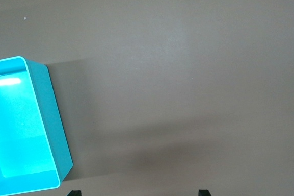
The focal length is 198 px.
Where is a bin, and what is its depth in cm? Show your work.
Position in the image: (52, 117)
Opposite edges: (31, 61), (31, 192)
Span in the image = 192 − 61 = 131 px
Physical span ≈ 32.5 cm
Depth = focal length × physical span / span in the image = 198 × 32.5 / 131 = 49.1 cm
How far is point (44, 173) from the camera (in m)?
0.577
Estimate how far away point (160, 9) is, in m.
0.495
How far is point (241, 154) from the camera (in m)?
0.567
